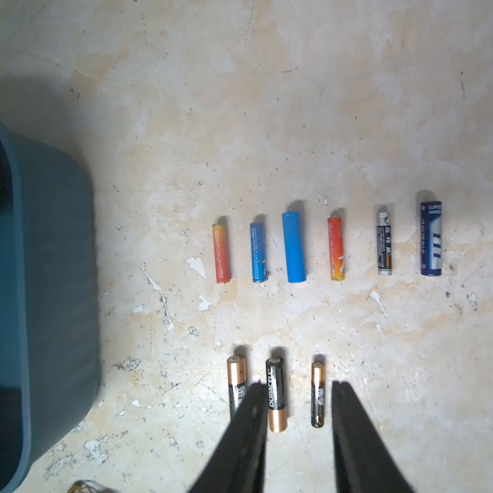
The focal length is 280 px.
Operator: Need depth of the orange battery at (335, 221) from the camera. Measure in centimeters. Roughly is fine.
Robot: 20
Operator: Is the orange battery at (335, 221) on the gripper's right or left side?
Robot: right
Operator: How far must the jaws travel forward to reach the level of the black-and-gold battery at (275, 363) (centimeters)? Roughly is fine.
Robot: 8
Operator: Camera distance of the blue battery at (291, 218) (centimeters)? Roughly is fine.
Robot: 20
Operator: From the camera's perspective on the wrist, up or down to point at the blue battery at (291, 218)?
Robot: up
